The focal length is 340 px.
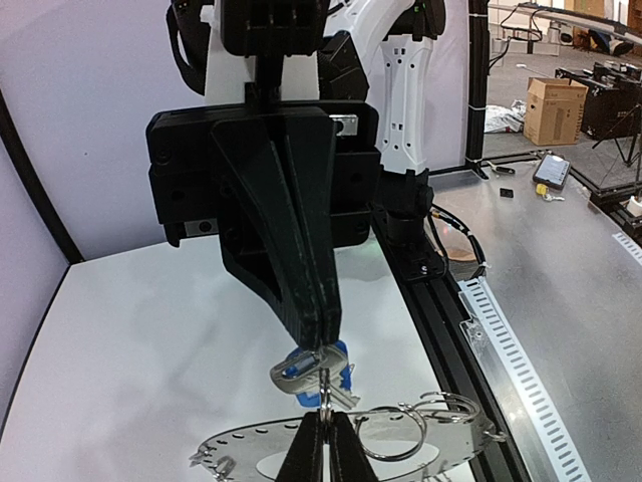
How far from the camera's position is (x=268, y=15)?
9.6 centimetres

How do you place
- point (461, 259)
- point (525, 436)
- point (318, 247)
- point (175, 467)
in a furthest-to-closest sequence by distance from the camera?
point (461, 259)
point (175, 467)
point (525, 436)
point (318, 247)

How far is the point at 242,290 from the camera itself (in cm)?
56.2

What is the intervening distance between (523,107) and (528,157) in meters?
2.372

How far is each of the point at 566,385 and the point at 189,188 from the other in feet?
1.516

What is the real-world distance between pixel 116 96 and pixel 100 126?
0.073 m

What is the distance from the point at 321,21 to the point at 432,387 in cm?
40.0

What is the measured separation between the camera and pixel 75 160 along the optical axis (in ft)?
1.998

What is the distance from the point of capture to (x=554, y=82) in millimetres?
2026

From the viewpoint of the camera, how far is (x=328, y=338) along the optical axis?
0.299ft

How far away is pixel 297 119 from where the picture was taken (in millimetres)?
122

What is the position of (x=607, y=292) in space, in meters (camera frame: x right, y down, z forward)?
(0.473, 0.081, 0.408)

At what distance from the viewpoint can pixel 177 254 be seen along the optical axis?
675mm

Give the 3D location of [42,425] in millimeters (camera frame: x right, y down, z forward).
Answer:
(-432, 292, 377)

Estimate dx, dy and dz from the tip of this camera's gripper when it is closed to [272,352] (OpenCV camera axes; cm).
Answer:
(-5.8, 9.8, 36.4)

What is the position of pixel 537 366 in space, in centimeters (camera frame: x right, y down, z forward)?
(28.8, 15.9, 35.9)

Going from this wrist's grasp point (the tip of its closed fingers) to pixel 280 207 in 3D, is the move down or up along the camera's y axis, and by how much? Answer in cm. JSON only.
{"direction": "up", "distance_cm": 6.4}

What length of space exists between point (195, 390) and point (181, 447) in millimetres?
85

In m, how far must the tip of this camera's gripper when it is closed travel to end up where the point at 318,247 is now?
0.053

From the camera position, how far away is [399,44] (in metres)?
0.387

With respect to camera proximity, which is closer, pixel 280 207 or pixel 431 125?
pixel 280 207

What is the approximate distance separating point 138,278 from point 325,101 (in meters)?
0.613

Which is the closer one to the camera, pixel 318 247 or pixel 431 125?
pixel 318 247

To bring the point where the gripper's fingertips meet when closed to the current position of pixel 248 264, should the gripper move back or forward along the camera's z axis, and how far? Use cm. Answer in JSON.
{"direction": "forward", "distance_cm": 3.7}

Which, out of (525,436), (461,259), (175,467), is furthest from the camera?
(461,259)

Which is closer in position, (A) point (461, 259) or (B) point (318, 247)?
(B) point (318, 247)

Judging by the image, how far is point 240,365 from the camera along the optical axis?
0.448 metres
